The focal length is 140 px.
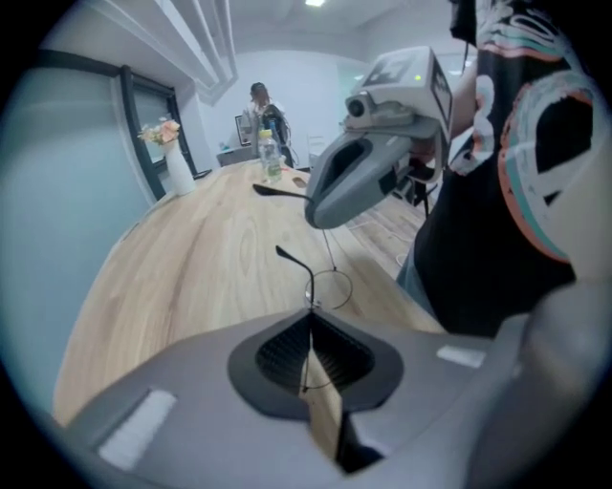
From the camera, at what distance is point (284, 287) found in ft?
0.520

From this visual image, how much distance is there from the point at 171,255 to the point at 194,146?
6.816 ft

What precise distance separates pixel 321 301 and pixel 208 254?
0.188 metres

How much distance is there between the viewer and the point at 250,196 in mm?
376

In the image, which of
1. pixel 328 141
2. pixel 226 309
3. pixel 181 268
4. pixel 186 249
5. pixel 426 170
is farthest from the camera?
pixel 328 141

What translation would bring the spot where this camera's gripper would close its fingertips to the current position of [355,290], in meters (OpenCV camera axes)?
(0.045, 0.003, 0.038)

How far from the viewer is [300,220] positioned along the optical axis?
0.867 ft

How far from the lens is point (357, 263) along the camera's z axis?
178 mm

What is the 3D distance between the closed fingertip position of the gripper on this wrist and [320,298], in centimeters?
3.7

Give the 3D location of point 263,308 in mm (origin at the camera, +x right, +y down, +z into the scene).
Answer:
(-45, 72, 139)

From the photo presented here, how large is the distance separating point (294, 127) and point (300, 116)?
27.4 cm

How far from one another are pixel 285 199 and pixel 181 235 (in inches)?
9.93

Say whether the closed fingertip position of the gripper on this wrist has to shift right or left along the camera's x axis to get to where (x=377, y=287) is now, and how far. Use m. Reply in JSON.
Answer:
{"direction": "right", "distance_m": 0.071}

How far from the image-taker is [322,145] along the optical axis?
281.3 centimetres

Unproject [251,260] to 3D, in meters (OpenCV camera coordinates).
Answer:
(-0.078, 0.030, 0.193)

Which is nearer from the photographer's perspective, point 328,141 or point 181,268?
point 181,268

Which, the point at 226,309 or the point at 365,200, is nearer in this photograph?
the point at 365,200

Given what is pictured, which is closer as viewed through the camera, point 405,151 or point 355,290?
point 405,151

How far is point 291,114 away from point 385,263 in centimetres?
300.4

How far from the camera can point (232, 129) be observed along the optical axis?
2095mm

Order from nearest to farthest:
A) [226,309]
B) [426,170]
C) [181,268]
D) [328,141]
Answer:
[426,170]
[226,309]
[181,268]
[328,141]

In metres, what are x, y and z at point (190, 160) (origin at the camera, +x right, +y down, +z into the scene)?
(-1.523, -1.031, 1.464)

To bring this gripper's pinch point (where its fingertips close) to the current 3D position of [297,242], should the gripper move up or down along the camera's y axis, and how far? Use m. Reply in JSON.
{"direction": "up", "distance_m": 0.049}

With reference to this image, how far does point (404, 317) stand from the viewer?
0.117 m

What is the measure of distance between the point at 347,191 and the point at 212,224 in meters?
0.289

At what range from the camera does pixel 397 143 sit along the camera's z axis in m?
0.084

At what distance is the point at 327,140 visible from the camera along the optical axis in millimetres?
2784
